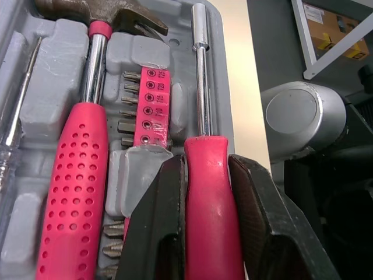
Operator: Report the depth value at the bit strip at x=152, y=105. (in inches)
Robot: About 4.5 inches from the camera.
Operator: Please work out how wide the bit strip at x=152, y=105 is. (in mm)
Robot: Approximately 16 millimeters.
